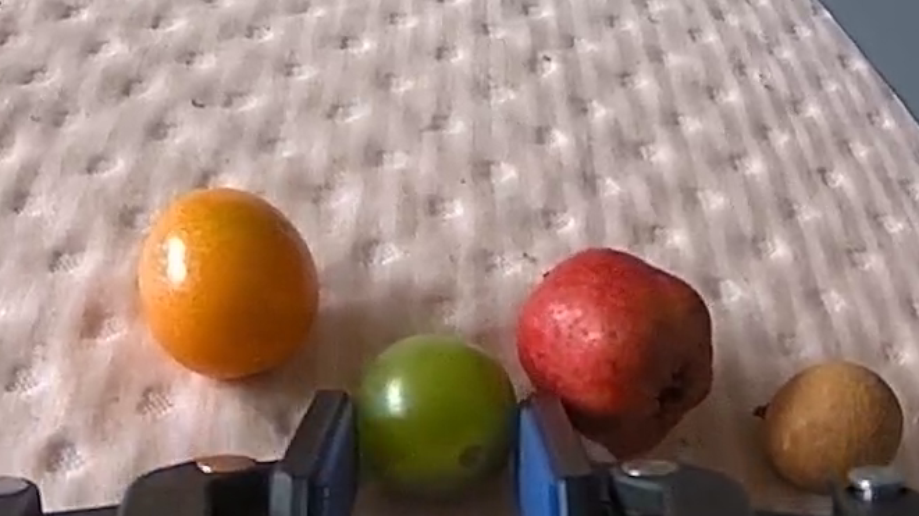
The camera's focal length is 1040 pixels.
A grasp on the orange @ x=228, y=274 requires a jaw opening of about 0.03 m.
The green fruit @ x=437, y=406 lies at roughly 0.15 m from the camera.
